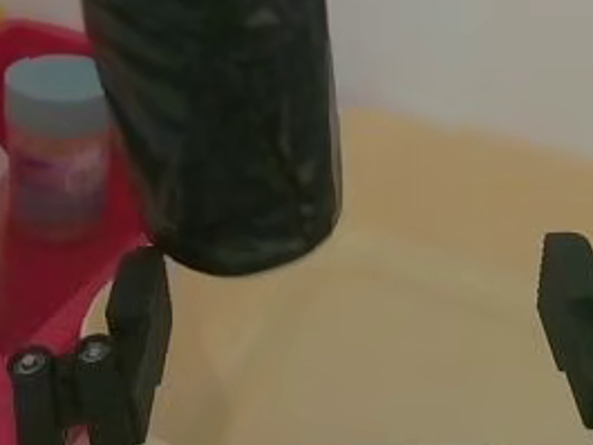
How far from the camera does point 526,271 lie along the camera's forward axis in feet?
1.434

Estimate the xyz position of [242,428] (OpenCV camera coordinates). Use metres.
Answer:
(-0.020, 0.078, 0.353)

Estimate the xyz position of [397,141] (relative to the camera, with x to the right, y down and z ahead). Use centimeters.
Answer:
(5.0, -4.0, 43.1)

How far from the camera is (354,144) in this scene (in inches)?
17.31

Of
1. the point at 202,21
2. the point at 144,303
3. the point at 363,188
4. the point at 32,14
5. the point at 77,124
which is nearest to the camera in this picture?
the point at 202,21

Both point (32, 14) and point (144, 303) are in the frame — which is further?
point (32, 14)

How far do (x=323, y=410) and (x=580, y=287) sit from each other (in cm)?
21.6

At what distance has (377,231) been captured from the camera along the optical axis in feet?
1.487

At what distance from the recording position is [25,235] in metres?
0.421

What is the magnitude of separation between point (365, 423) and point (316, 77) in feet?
0.792

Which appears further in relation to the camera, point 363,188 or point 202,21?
point 363,188

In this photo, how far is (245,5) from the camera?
133mm

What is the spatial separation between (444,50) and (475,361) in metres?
0.148

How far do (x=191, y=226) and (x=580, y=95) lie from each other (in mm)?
297

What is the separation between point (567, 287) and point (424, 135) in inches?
10.48

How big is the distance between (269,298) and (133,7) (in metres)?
0.282

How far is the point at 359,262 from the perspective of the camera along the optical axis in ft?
1.444

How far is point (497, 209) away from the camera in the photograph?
0.429 metres

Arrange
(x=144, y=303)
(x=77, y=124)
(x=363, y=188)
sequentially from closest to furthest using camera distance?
1. (x=144, y=303)
2. (x=77, y=124)
3. (x=363, y=188)

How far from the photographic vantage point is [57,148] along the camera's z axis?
39.6 centimetres

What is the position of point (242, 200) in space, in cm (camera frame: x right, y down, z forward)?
(-0.9, -0.4, 15.4)

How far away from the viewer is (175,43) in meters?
0.137
